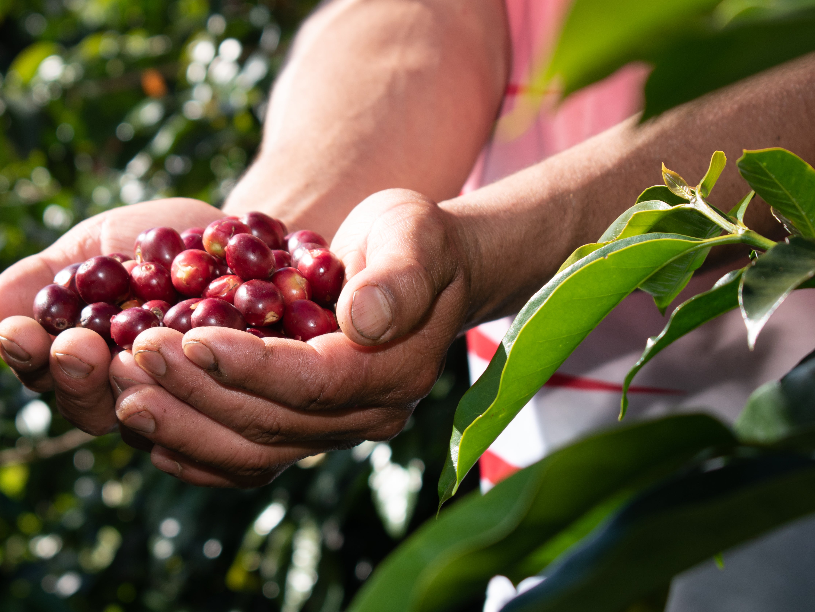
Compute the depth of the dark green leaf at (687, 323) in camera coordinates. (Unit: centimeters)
36.4 centimeters

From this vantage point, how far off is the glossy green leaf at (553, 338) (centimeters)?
37.4 centimeters

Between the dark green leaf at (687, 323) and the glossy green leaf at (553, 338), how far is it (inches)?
1.7 inches

